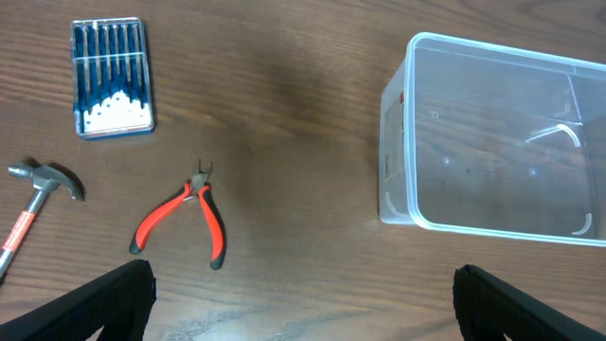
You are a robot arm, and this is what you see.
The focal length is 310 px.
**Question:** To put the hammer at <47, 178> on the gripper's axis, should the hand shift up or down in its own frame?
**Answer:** down

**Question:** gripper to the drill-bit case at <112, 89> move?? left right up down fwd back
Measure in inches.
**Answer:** left by 8.0, up by 0.3, forward by 10.0

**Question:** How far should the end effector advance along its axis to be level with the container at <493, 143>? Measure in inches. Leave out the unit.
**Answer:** 11.4

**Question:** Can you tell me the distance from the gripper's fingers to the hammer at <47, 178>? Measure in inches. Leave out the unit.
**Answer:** 12.1

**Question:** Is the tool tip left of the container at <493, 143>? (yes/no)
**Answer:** Yes

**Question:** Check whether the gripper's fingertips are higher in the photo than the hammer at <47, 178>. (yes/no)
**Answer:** No

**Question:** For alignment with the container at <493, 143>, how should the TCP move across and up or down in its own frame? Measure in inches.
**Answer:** right by 9.3, down by 2.6

